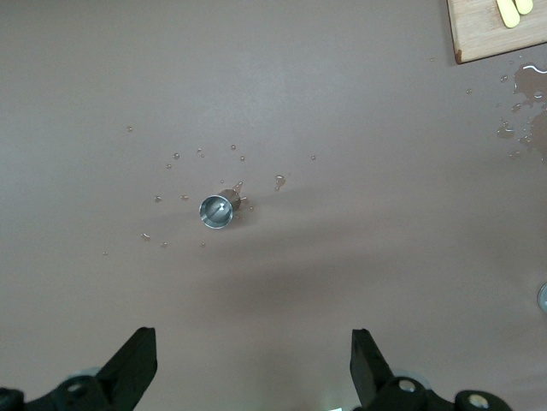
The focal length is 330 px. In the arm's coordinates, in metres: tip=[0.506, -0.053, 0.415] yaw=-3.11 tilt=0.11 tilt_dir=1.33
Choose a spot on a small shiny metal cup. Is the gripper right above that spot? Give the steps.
Small shiny metal cup: at (217, 209)
Spot straight below the gripper: (278, 196)
Offset right in the picture ≈ -0.085 m
Offset up in the picture ≈ 0.000 m
Picture right, in the arm's axes = (cos(yaw), sin(yaw)) = (cos(-3.11), sin(-3.11)) = (-1.000, -0.032)
Picture up, in the arm's axes = (-sin(yaw), cos(yaw)) = (0.032, -1.000)
Move = offset right × picture right + offset up × picture up = -0.085 × (-1.000, -0.032) + 0.000 × (0.032, -1.000) = (0.085, 0.003) m
Goal = tip + move = (0.506, -0.053) + (0.085, 0.003) = (0.591, -0.050) m
Distance to move = √(0.085² + 0.003²) = 0.085 m
Lined up (within 0.02 m)? 0.085 ≥ 0.02, so no
